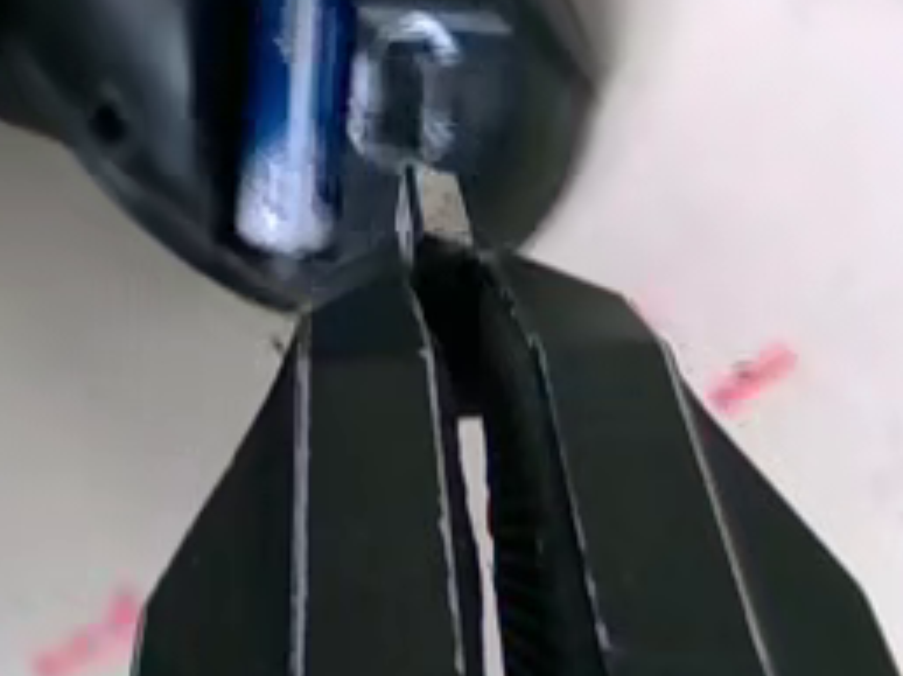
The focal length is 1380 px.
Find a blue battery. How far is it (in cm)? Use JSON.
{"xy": [299, 40], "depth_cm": 16.3}
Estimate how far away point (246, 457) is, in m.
0.073
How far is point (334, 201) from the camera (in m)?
0.171
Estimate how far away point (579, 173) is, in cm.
17.9
